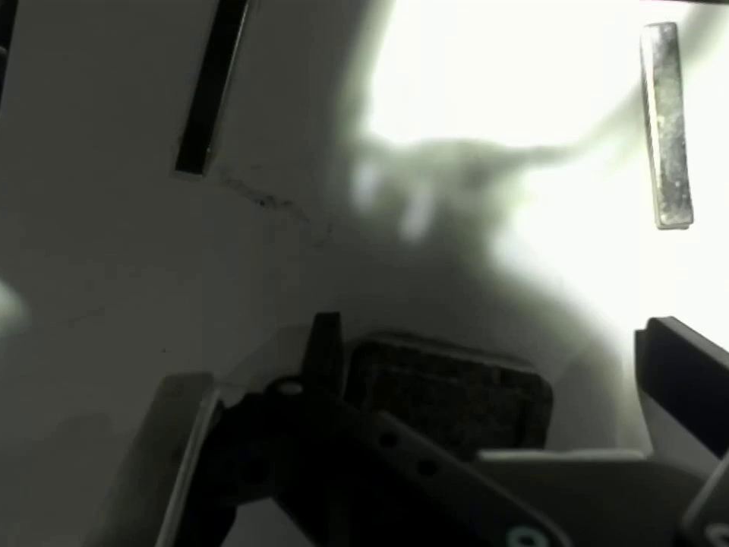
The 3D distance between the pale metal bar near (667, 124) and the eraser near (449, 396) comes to 11 cm.
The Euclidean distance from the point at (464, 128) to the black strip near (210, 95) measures 9 cm.
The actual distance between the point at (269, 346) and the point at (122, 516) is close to 10 cm.
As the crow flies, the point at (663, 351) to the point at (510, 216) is 6 cm.
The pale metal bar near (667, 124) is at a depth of 17 cm.
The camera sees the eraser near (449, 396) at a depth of 16 cm.
